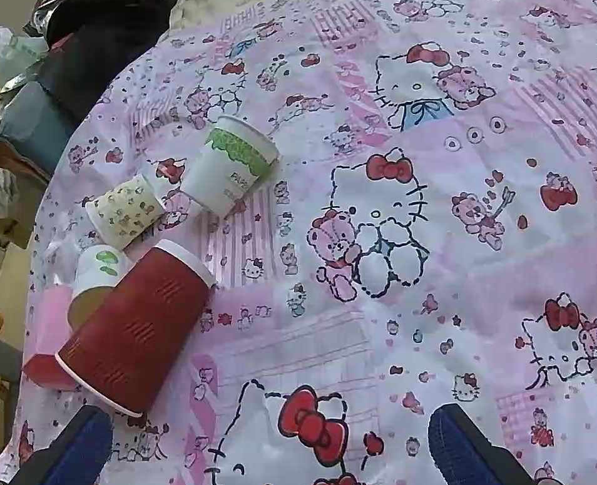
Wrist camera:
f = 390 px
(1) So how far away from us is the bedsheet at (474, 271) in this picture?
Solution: around 237 mm
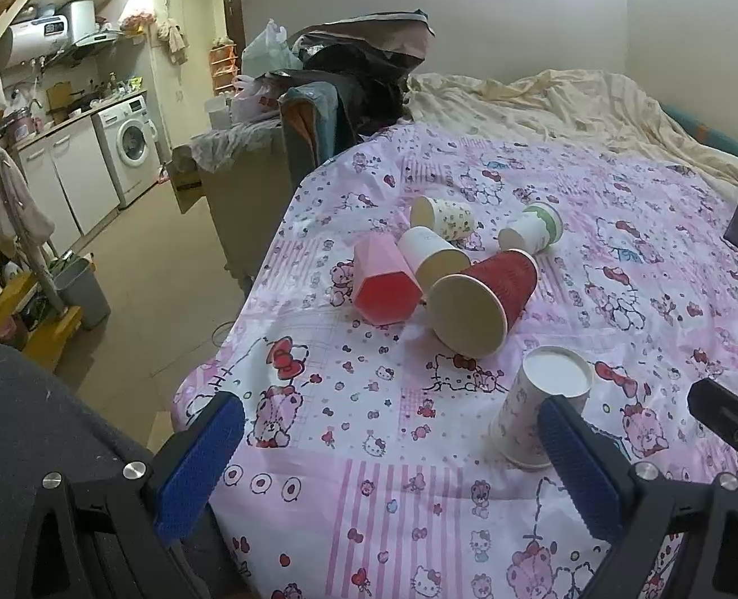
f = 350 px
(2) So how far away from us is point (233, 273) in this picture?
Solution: around 1164 mm
